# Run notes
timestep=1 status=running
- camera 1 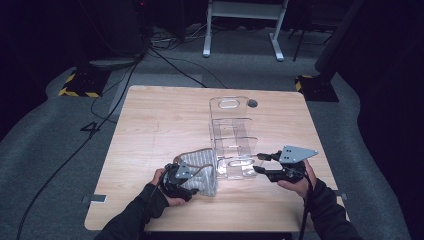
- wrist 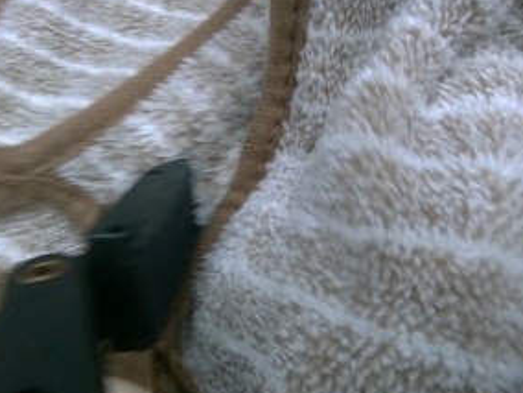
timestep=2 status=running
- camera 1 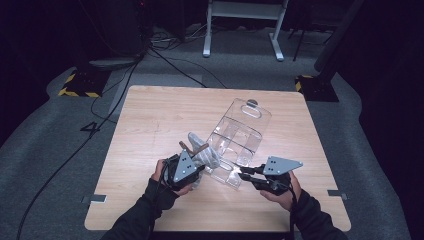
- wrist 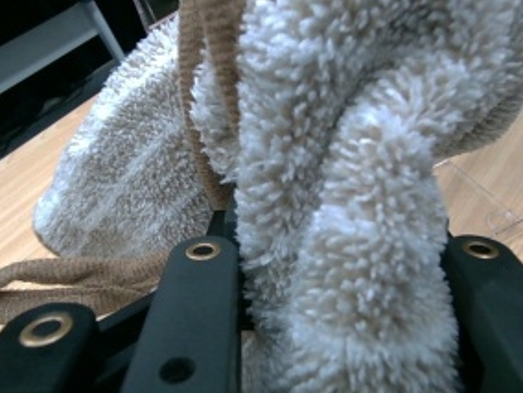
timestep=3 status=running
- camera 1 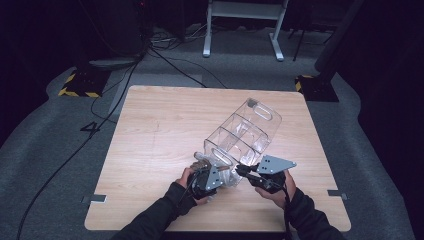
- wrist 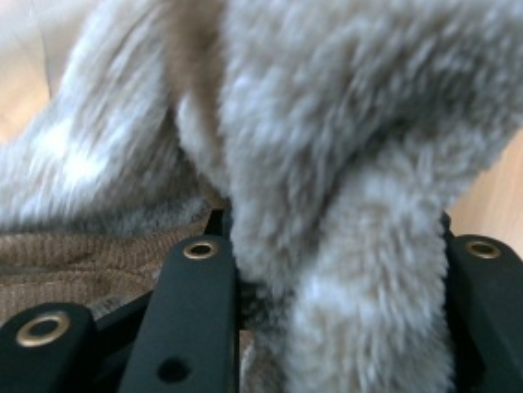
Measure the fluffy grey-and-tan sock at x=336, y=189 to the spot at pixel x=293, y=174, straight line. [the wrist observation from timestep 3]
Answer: 0.008 m
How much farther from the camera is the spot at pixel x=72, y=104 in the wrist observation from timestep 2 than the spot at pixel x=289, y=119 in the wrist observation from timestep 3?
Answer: 2.057 m
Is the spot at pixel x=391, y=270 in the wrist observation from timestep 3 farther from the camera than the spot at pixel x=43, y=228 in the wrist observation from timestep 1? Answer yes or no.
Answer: no
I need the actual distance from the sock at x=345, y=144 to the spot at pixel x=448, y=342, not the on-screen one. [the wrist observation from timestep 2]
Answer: 0.038 m
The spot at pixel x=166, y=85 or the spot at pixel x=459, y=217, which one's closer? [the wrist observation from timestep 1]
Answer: the spot at pixel x=459, y=217
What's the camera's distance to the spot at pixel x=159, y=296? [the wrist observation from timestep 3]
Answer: 0.067 m
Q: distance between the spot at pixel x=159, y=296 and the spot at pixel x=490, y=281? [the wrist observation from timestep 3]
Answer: 0.056 m
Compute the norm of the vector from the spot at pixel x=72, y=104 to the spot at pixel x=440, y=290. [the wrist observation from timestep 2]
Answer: 2.329 m
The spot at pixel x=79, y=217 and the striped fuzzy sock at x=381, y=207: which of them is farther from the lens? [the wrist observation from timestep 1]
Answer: the spot at pixel x=79, y=217
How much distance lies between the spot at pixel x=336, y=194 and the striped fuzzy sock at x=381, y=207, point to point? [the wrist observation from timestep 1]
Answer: 0.009 m
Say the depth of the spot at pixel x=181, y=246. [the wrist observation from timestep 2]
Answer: 0.081 m
